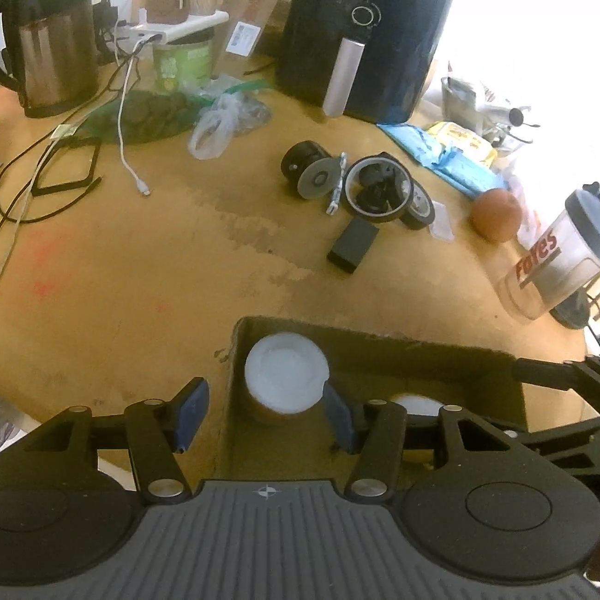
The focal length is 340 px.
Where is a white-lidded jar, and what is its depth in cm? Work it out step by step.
Location: (285, 375)
Endpoints: (271, 410), (300, 334)
Size in pixels = sqrt((300 - 271)^2 + (410 - 334)^2) = 81 px
Real size: about 5.3 cm
Distance from the camera = focal length * real size / size in pixels = 340 * 5.3 / 81 = 22.2 cm
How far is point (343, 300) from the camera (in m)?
0.323
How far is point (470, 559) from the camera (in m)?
0.037
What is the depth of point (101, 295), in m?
0.290
